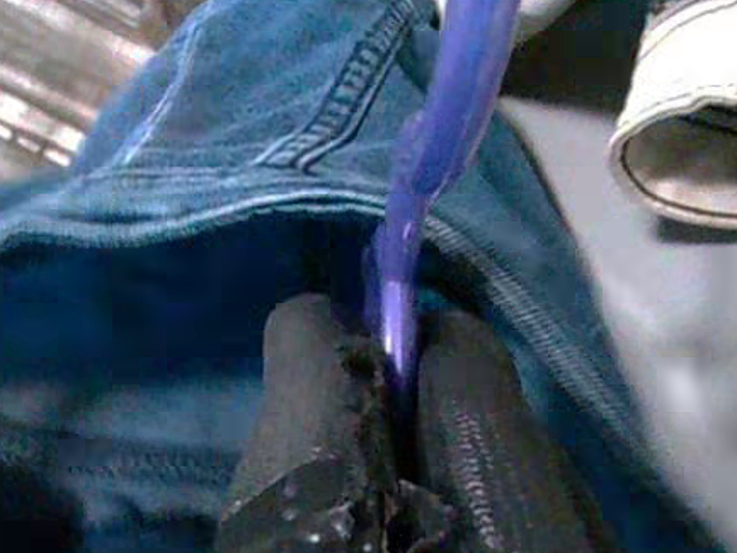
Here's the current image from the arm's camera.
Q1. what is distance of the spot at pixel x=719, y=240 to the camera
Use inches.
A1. 7

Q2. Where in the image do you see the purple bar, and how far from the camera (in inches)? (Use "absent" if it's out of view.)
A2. x=441, y=140, 3 in

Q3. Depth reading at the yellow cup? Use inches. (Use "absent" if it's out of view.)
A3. absent

